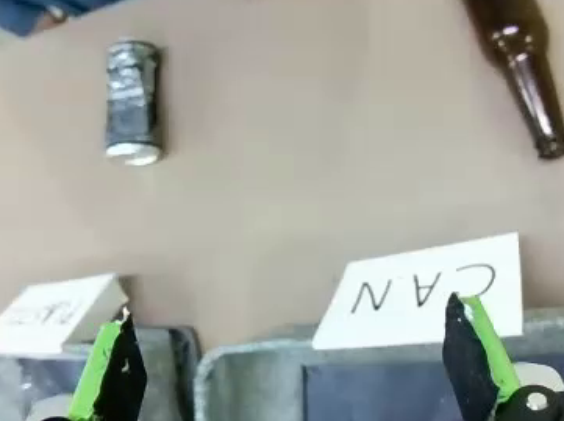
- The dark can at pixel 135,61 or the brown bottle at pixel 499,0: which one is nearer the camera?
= brown bottle
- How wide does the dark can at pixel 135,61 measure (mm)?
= 46
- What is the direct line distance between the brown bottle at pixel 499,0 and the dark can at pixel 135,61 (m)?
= 0.322
